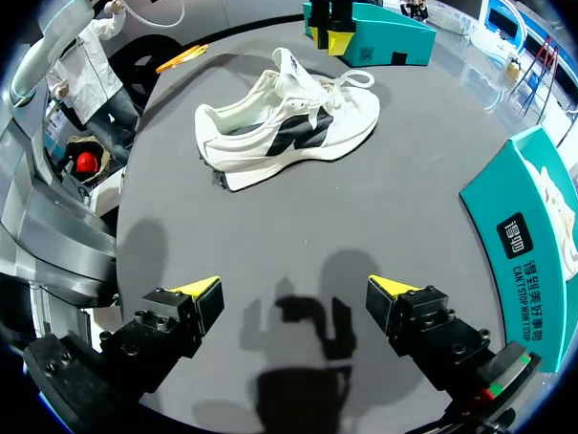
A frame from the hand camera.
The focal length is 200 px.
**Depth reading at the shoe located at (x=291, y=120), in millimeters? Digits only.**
222

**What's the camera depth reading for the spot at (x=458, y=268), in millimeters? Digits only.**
204

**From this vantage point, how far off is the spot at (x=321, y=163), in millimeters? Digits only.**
294

